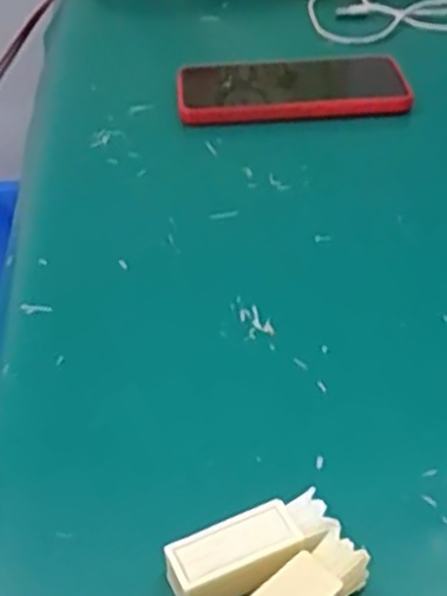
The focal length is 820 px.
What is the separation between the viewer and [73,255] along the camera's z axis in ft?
1.491

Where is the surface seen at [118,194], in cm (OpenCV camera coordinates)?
(-6.3, -6.3, 50.0)

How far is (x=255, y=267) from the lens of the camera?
441mm

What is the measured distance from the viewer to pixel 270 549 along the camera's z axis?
11.21 inches

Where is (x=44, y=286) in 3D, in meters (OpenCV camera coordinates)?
(-0.095, -0.006, 0.437)

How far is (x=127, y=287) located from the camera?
43.4cm

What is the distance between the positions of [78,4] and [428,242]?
48.5cm

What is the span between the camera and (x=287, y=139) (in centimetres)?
55.2

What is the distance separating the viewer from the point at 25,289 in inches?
17.19

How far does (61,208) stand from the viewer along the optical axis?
0.496 meters

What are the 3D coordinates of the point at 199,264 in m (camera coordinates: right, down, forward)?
(-0.012, -0.018, 0.442)

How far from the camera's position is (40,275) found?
0.444m

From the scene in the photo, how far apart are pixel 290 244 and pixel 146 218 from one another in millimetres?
85

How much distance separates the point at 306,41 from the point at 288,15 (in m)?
0.047

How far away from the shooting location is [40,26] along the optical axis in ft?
2.745
